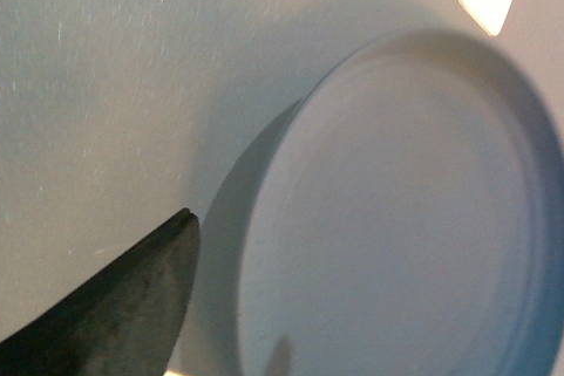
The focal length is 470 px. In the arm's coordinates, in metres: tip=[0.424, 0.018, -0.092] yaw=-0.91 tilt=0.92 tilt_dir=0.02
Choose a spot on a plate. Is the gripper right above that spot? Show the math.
Plate: pixel (405, 230)
Spot straight below the gripper: (220, 217)
Gap right in the image: about 0.085 m
Gap up in the image: about -0.005 m
Image right, in the arm's axes = (cos(yaw), sin(yaw)) = (cos(-0.91), sin(-0.91)) = (0.614, -0.790)
Image up, in the arm's axes = (-sin(yaw), cos(yaw)) = (0.790, 0.614)
Move = gap right * image right + gap up * image up = 0.085 * (0.614, -0.790) + (-0.005) * (0.790, 0.614) = (0.048, -0.070) m
Target = tip + move = (0.424, 0.018) + (0.048, -0.070) = (0.472, -0.052) m
Distance to move = sqrt(0.048^2 + (-0.070)^2) = 0.085 m
Lined up (within 0.02 m)? 0.085 >= 0.02, so no
